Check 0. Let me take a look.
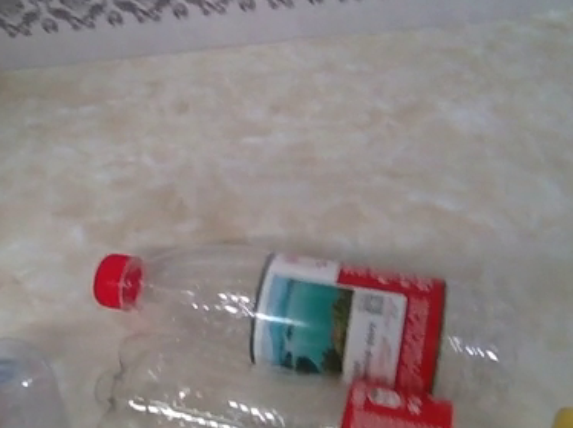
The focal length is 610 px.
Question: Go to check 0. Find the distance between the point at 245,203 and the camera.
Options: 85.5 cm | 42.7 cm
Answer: 42.7 cm

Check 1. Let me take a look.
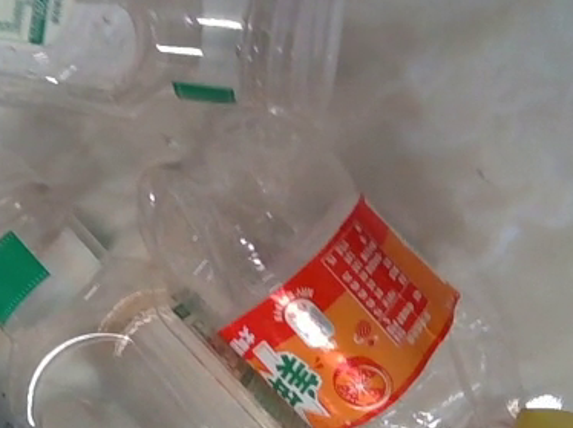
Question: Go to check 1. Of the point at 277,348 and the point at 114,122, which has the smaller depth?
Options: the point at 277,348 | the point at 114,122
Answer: the point at 277,348

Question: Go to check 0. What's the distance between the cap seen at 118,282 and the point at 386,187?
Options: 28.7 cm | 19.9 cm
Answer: 19.9 cm

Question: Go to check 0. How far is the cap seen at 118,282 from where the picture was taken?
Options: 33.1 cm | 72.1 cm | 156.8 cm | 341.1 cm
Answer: 33.1 cm

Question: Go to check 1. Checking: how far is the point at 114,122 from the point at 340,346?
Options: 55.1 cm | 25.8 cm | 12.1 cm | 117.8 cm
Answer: 12.1 cm

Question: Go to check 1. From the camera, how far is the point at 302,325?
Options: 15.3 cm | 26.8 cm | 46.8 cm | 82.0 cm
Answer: 15.3 cm

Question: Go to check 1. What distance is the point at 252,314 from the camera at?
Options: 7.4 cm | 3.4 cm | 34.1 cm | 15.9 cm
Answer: 15.9 cm

